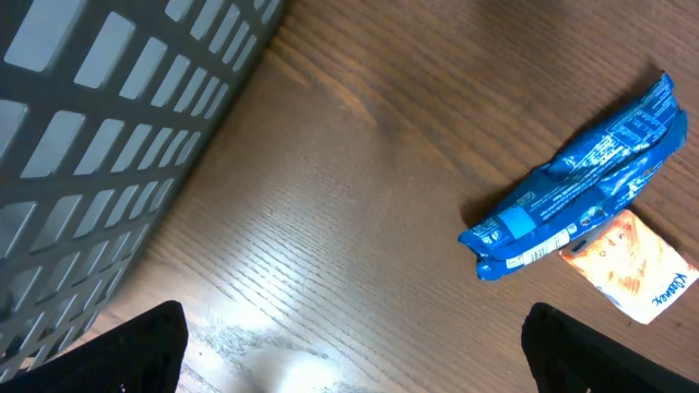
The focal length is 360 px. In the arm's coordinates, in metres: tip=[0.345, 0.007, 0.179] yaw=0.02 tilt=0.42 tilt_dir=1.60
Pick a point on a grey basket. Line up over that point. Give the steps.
Grey basket: pixel (125, 70)
Going straight down, the gripper lands at: (351, 229)
Error right in the image ≈ -0.085 m
Error up in the image ≈ 0.079 m
Image right, in the arm's axes = (cos(yaw), sin(yaw)) = (cos(0.02), sin(0.02)) = (1.000, 0.020)
Image up, in the arm's axes = (-sin(yaw), cos(yaw)) = (-0.020, 1.000)
Move = error right × image right + error up × image up = -0.085 × (1.000, 0.020) + 0.079 × (-0.020, 1.000) = (-0.087, 0.077) m
New position = tip + move = (0.345, 0.007) + (-0.087, 0.077) = (0.258, 0.084) m
Distance to move = √((-0.087)² + 0.077²) = 0.116 m
Lined up to begin with (within 0.02 m)? 0.116 ≥ 0.02, so no
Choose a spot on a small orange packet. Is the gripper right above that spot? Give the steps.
Small orange packet: pixel (625, 258)
Going straight down, the gripper lands at: (351, 229)
Error right in the image ≈ 0.196 m
Error up in the image ≈ -0.013 m
Image right, in the arm's axes = (cos(yaw), sin(yaw)) = (cos(0.02), sin(0.02)) = (1.000, 0.020)
Image up, in the arm's axes = (-sin(yaw), cos(yaw)) = (-0.020, 1.000)
Move = error right × image right + error up × image up = 0.196 × (1.000, 0.020) + (-0.013) × (-0.020, 1.000) = (0.196, -0.009) m
New position = tip + move = (0.345, 0.007) + (0.196, -0.009) = (0.541, -0.002) m
Distance to move = √(0.196² + (-0.009)²) = 0.196 m
Lined up (within 0.02 m)? 0.196 ≥ 0.02, so no
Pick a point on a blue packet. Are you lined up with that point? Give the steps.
Blue packet: pixel (573, 192)
Going straight down, the gripper lands at: (351, 229)
Error right in the image ≈ 0.161 m
Error up in the image ≈ 0.033 m
Image right, in the arm's axes = (cos(yaw), sin(yaw)) = (cos(0.02), sin(0.02)) = (1.000, 0.020)
Image up, in the arm's axes = (-sin(yaw), cos(yaw)) = (-0.020, 1.000)
Move = error right × image right + error up × image up = 0.161 × (1.000, 0.020) + 0.033 × (-0.020, 1.000) = (0.160, 0.036) m
New position = tip + move = (0.345, 0.007) + (0.160, 0.036) = (0.505, 0.043) m
Distance to move = √(0.160² + 0.036²) = 0.164 m
Lined up (within 0.02 m)? 0.164 ≥ 0.02, so no
